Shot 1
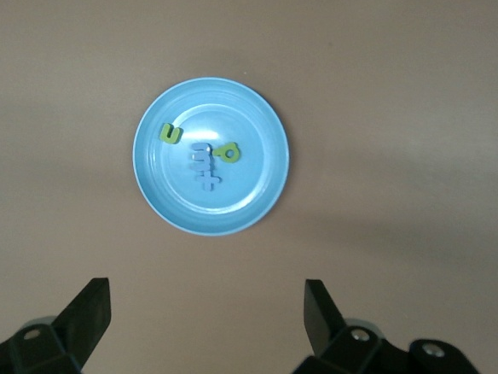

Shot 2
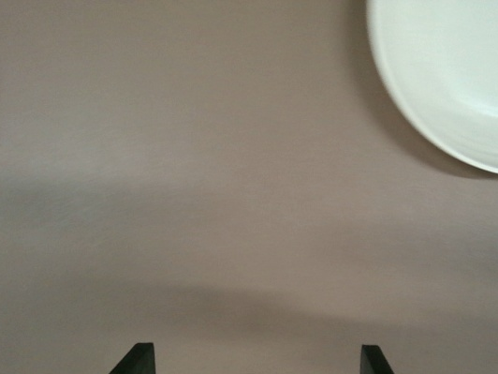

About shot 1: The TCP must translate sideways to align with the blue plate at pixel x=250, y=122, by 4 cm to the right.
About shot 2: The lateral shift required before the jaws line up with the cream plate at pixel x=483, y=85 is 14 cm to the right.
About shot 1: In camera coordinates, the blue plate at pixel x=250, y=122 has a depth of 42 cm.
